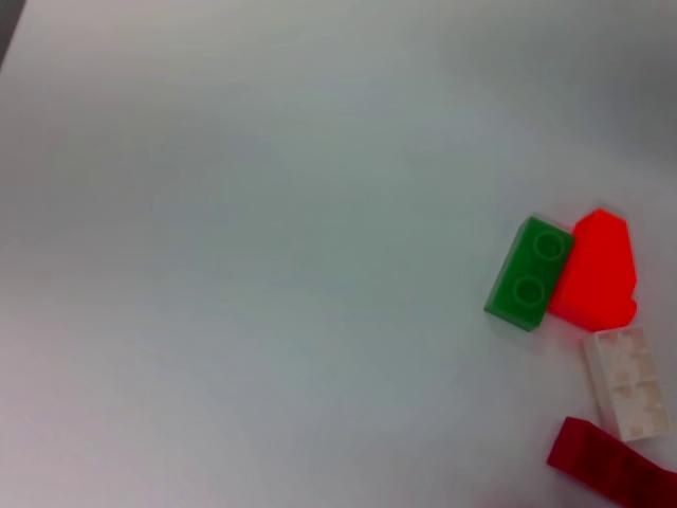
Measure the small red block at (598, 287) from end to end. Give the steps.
Actual size ~ 3.4 cm
Edges: (586, 328), (621, 218)
Size in the image = sqrt((621 - 586)**2 + (328 - 218)**2) = 115 px
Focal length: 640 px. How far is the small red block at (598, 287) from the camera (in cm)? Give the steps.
Distance = focal length * actual size / size in the image = 640 * 3.4 / 115 = 18.9 cm
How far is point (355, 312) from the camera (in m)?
0.197
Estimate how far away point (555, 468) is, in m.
0.186
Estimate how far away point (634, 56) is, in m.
0.222
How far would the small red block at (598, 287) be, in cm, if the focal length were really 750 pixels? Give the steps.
Distance = focal length * actual size / size in the image = 750 * 3.4 / 115 = 22.2 cm
